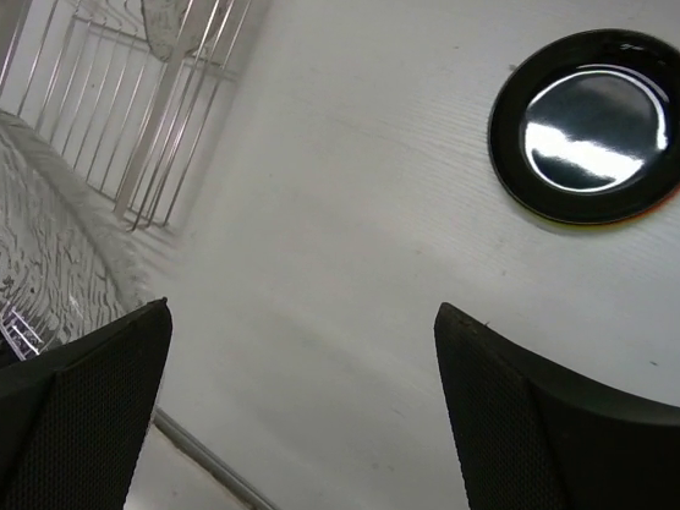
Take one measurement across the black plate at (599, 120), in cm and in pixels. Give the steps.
Actual size ≈ 14.6 cm
Opposite edges: (599, 31), (599, 223)
Apparent size = 223 - 31 = 192 px
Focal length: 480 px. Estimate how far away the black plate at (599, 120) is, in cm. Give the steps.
Depth = focal length * actual size / apparent size = 480 * 14.6 / 192 = 36.5 cm
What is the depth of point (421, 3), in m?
0.456
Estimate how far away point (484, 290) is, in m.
0.417
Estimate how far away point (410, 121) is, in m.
0.454
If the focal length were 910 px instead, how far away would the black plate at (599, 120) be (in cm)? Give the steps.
Depth = focal length * actual size / apparent size = 910 * 14.6 / 192 = 69.2 cm
